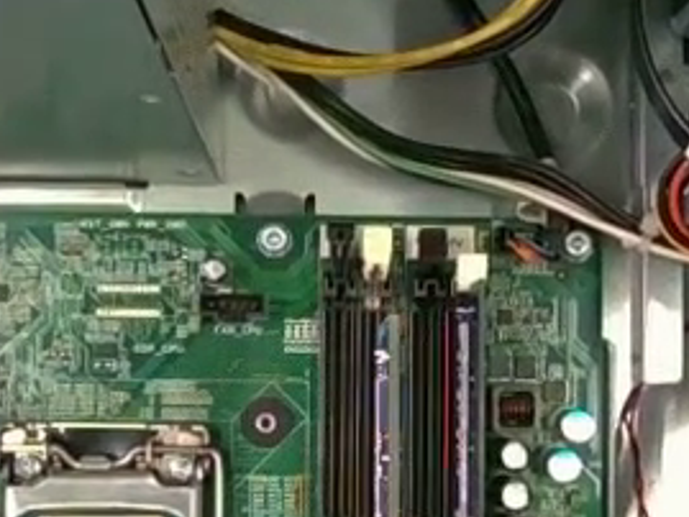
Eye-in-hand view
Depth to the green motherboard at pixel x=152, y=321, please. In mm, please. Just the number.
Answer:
241
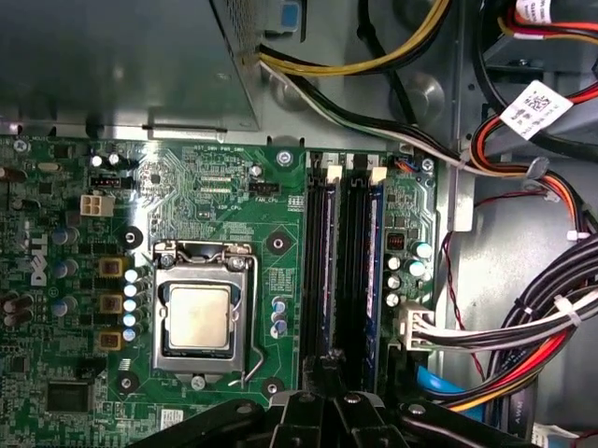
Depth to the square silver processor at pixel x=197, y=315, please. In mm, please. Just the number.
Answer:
184
